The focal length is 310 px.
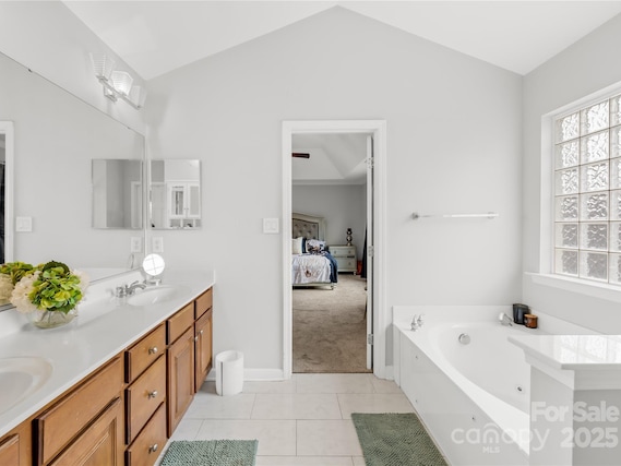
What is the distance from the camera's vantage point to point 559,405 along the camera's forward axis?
2.70 ft

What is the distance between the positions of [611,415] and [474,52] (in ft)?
8.18

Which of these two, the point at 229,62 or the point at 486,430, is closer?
the point at 486,430

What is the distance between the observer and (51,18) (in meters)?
1.51

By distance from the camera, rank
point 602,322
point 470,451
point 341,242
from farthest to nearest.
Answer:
point 341,242, point 602,322, point 470,451

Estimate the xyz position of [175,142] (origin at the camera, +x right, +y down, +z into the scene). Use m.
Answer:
(-1.06, -0.71, 2.39)

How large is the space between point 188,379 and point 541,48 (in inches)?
126

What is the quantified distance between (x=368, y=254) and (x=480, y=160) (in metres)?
1.14

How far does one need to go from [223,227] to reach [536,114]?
8.22 feet

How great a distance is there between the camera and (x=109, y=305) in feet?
5.44

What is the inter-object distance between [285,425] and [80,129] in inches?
83.2

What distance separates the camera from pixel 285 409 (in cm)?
208

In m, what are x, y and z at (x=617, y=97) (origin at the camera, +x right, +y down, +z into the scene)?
(1.78, -0.79, 1.91)

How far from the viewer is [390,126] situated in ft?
8.10

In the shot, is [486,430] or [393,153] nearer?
[486,430]

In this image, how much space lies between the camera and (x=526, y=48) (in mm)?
2257

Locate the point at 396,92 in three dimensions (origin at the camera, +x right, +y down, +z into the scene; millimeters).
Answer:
(666, -1100, 2473)

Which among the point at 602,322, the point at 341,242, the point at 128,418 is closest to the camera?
the point at 128,418

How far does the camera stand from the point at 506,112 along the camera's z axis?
8.27ft

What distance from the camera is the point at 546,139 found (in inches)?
93.4

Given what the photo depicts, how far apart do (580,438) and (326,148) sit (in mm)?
5887

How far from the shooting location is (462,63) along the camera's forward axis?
249cm

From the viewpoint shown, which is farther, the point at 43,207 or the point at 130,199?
the point at 130,199
